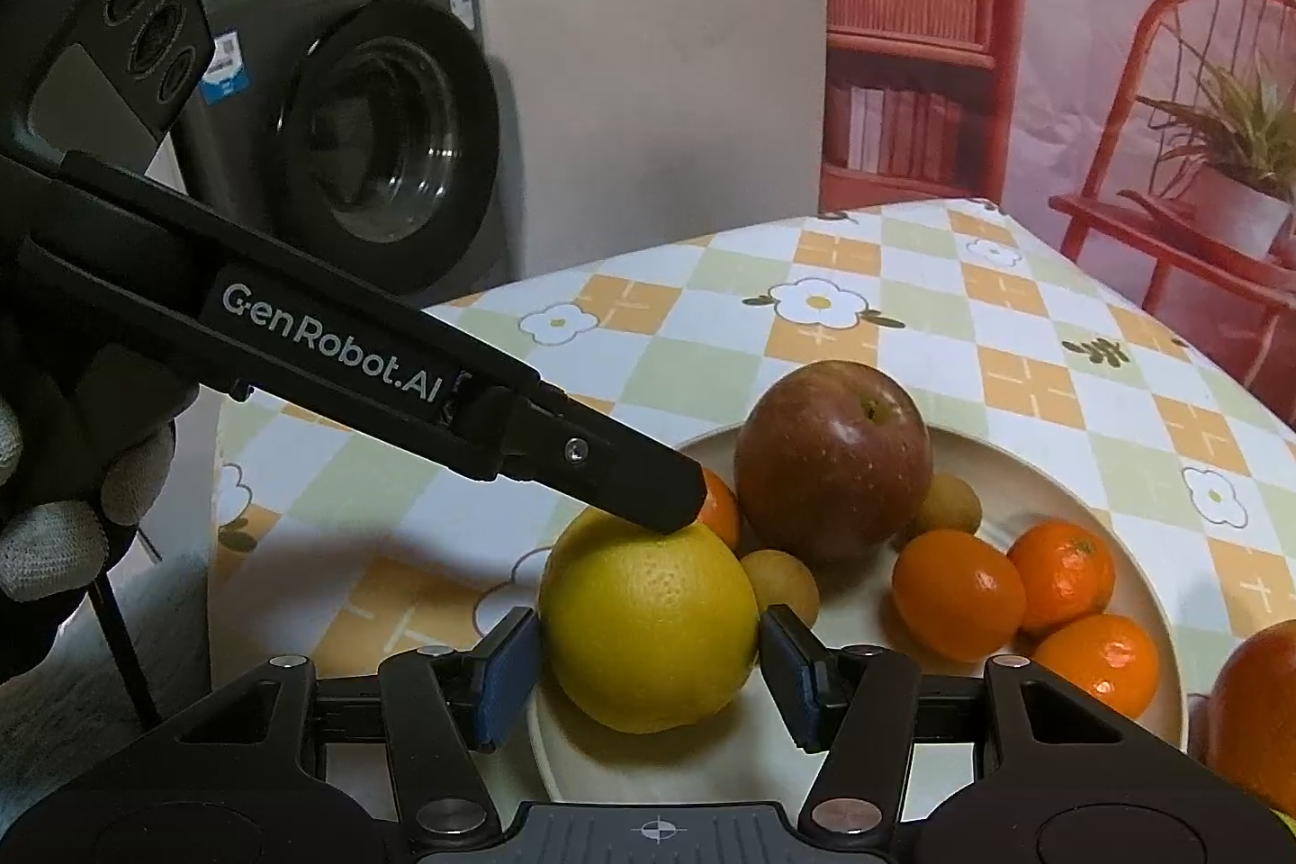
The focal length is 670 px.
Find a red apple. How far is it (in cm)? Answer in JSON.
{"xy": [833, 447], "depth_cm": 18.4}
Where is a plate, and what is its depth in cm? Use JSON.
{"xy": [733, 756], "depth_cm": 17.0}
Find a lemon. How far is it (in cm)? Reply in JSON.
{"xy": [648, 622], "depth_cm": 13.4}
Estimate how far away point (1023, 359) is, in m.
0.32
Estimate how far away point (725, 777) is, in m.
0.17
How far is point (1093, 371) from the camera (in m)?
0.31
